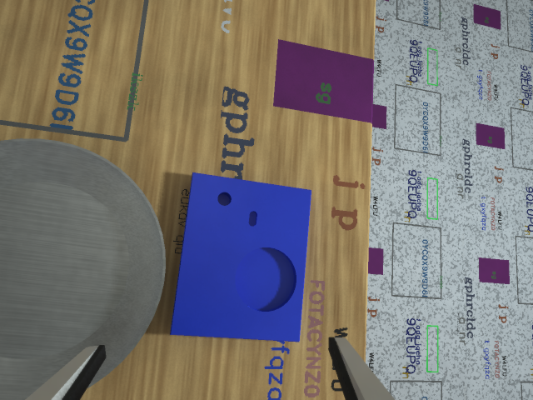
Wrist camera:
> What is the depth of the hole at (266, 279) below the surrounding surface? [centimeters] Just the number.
0.5
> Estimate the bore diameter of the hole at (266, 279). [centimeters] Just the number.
3.7
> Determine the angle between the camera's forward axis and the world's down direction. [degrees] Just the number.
16
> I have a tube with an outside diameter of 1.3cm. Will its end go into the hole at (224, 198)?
No
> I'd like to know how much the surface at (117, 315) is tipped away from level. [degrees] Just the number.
30
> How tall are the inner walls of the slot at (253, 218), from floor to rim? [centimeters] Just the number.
0.3
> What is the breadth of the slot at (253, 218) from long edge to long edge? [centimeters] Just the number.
0.5
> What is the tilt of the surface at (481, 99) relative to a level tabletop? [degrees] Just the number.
0
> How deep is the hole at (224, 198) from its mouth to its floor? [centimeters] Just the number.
0.8
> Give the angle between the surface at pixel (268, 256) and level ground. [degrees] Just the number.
0
